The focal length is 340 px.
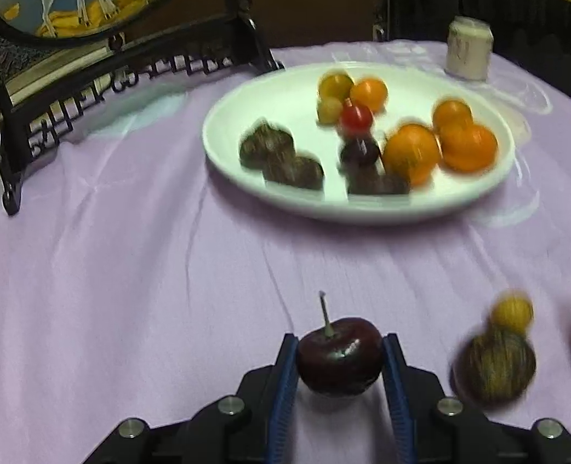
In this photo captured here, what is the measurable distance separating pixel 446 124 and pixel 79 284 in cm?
31.2

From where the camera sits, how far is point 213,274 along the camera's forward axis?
7.69 inches

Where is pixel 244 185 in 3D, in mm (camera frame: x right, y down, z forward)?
(-25, -28, 201)

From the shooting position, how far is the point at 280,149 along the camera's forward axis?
232 millimetres

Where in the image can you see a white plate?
[240,127]

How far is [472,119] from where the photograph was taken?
0.824 ft

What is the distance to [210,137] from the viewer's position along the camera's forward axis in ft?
0.81

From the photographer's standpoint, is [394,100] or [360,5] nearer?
[394,100]

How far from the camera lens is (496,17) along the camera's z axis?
1.43 metres

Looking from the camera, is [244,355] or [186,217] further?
[186,217]

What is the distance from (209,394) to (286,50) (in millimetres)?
537

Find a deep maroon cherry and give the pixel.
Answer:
(338, 356)

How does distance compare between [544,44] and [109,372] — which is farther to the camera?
[544,44]

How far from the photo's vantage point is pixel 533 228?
19.2 cm

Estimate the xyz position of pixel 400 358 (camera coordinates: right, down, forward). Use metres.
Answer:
(0.034, 0.039, 0.093)

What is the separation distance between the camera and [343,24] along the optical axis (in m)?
0.95

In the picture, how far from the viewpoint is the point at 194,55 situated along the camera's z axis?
1.319 ft

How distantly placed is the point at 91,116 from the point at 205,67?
186mm

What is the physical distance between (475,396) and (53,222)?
34.4 cm
